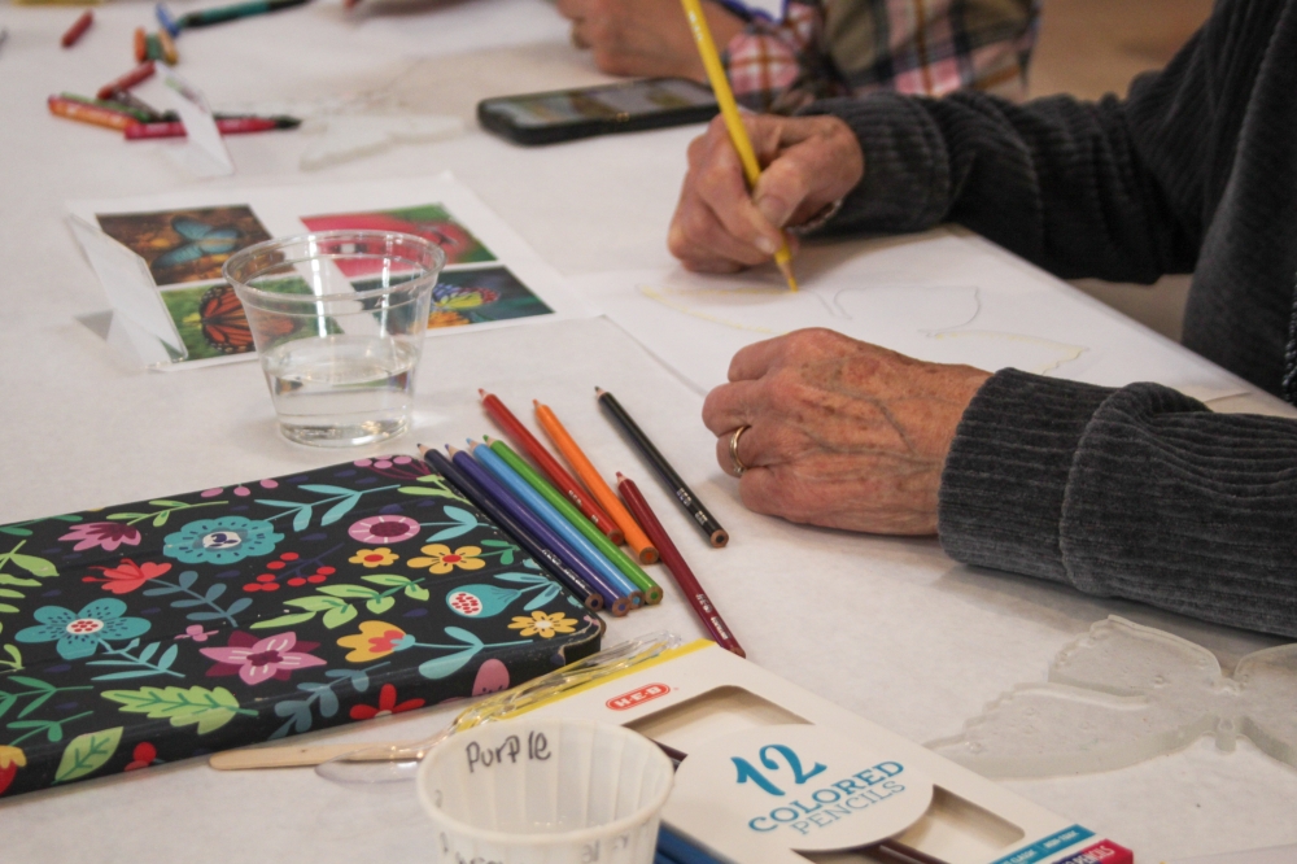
Q: What's the overall length of the phone on table at pixel <597, 109>?
A: 0.159 m.
Q: The glass of water at pixel <339, 330> width?
A: 0.088 m.
Q: Say which is more distant from the camera: the purple colored pencil at pixel <515, 529> or the phone on table at pixel <597, 109>.
A: The phone on table.
Q: How far from the camera would you say the glass of water at pixel <339, 330> is?
A: 0.770 m.
